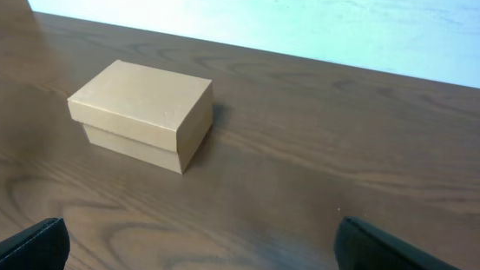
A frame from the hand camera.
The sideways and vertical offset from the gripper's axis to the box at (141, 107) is 8.9 cm to the left and 6.7 cm down.
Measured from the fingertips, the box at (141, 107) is 35.1 cm away.
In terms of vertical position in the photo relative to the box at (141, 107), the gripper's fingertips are further down.
